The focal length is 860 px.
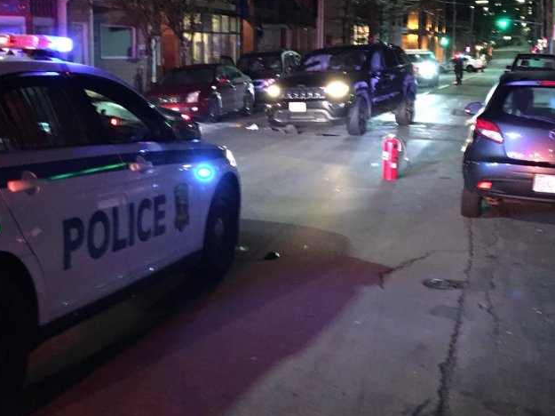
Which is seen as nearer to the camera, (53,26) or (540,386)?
(540,386)

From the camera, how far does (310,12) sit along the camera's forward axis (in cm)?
5308

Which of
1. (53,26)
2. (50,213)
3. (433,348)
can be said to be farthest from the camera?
(53,26)

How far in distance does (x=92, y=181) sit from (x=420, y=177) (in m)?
8.33

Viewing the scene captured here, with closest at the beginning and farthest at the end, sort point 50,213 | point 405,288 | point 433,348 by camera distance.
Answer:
point 50,213 → point 433,348 → point 405,288

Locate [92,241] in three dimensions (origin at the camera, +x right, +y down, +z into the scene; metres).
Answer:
(-1.03, 0.18, 4.84)

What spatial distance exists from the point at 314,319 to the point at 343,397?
132 centimetres

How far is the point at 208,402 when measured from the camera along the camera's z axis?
4.76 m

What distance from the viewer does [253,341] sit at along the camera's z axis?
5676mm

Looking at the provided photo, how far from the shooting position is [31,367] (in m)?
5.24

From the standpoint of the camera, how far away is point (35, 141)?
15.0 feet

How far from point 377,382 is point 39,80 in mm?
2569

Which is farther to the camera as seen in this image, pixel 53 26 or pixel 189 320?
pixel 53 26

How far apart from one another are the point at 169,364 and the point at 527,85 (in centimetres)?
529

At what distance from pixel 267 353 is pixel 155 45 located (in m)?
28.5

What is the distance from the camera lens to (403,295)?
674 centimetres

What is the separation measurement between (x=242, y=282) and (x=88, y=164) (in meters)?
2.47

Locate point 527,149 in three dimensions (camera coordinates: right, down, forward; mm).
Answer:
(2525, -588, 8676)

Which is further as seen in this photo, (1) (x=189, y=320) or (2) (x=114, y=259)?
(1) (x=189, y=320)

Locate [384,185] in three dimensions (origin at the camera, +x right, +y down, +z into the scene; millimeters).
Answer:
(1450, -311, 11751)

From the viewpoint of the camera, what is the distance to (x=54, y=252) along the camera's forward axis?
447 centimetres

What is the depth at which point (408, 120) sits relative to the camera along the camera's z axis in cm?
2019

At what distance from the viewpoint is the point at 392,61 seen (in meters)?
19.3
